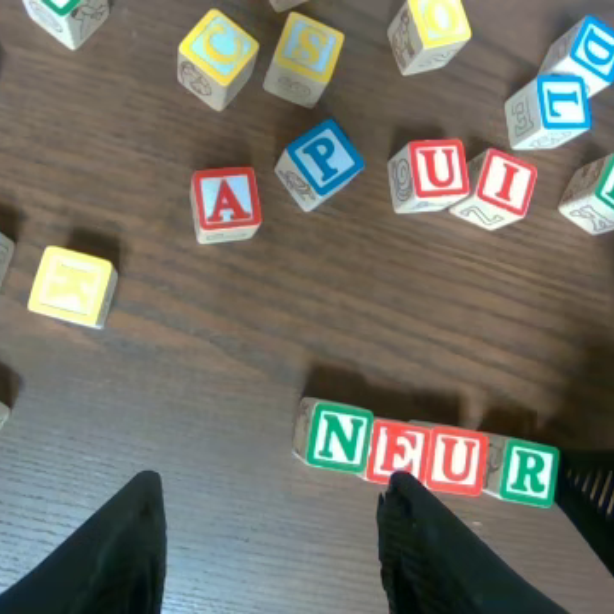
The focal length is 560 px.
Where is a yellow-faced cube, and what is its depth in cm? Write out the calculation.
Location: (77, 275)
Edge pixels: (37, 277), (111, 297)
Span in the image = √((111 - 37)² + (297 - 277)²) = 77 px
Actual span ≈ 3.3 cm
Depth = focal length × actual span / span in the image = 560 × 3.3 / 77 = 24.0 cm
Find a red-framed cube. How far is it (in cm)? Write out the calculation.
Location: (224, 186)
Edge pixels: (193, 209), (258, 201)
Span in the image = √((258 - 193)² + (209 - 201)²) = 65 px
Actual span ≈ 3.1 cm
Depth = focal length × actual span / span in the image = 560 × 3.1 / 65 = 26.7 cm
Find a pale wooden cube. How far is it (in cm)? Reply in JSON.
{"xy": [428, 33], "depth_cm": 28.7}
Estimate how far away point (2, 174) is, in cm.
27.4
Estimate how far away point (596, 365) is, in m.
0.32
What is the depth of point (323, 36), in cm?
27.7
